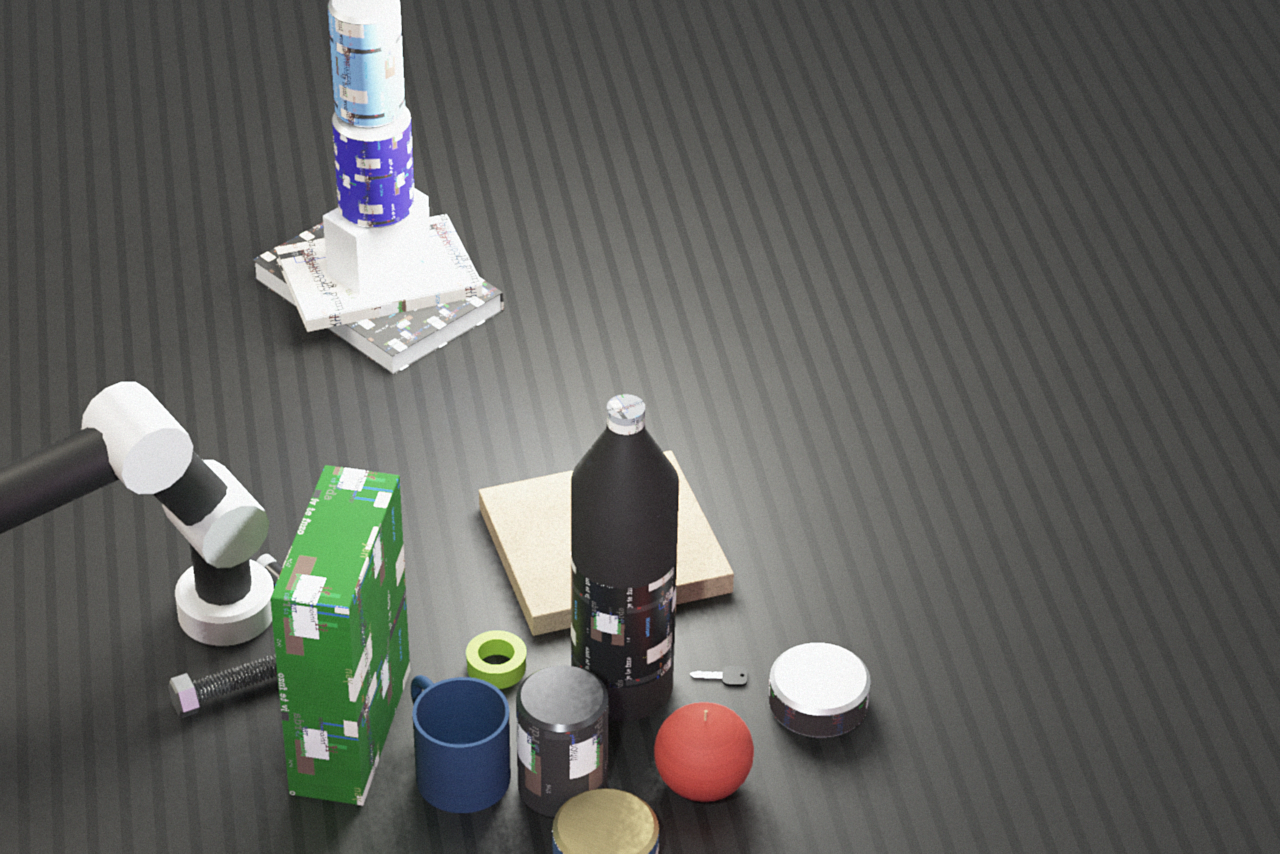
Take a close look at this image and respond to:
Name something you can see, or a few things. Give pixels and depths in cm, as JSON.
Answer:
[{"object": "can", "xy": [374, 172], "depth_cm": 268.3}, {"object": "book", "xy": [387, 297], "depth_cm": 276.5}]

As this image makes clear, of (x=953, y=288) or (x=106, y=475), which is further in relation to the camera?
(x=953, y=288)

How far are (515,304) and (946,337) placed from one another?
43.0 cm

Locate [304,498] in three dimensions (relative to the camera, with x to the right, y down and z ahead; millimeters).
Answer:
(-309, 66, 2598)

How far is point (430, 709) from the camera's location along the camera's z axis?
2.320m

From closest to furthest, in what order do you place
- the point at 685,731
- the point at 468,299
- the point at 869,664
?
the point at 685,731 < the point at 869,664 < the point at 468,299

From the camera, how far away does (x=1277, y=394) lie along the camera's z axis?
2733mm

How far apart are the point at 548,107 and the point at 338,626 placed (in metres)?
1.048

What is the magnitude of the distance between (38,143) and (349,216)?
481 millimetres

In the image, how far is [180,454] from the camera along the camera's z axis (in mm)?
2290

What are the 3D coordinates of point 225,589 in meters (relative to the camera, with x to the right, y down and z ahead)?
(-0.357, 0.140, 2.428)

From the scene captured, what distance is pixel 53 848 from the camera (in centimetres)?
227.4

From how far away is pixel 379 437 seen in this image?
266.5cm

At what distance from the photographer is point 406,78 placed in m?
3.130

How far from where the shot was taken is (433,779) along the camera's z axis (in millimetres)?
2292

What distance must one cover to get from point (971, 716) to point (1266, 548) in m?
0.359

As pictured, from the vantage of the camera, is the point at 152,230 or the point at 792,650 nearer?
the point at 792,650

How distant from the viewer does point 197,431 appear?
2668 millimetres
